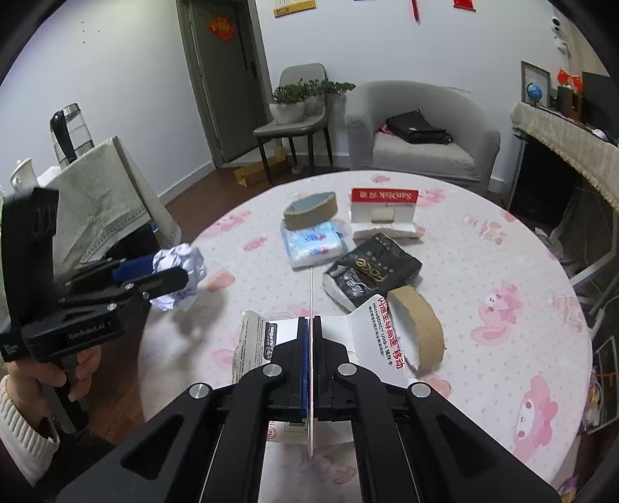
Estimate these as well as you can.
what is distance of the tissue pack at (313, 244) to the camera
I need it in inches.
Somewhere near 9.0 in.
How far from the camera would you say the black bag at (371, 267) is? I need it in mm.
Maybe 188 mm.
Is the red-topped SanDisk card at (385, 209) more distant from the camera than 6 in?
Yes.
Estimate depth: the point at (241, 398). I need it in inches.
Around 2.4 in.
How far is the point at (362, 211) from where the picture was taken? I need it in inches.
The camera is 10.1 in from the point at (362, 211).
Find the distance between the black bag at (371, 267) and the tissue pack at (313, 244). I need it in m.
That's roughly 0.065 m.
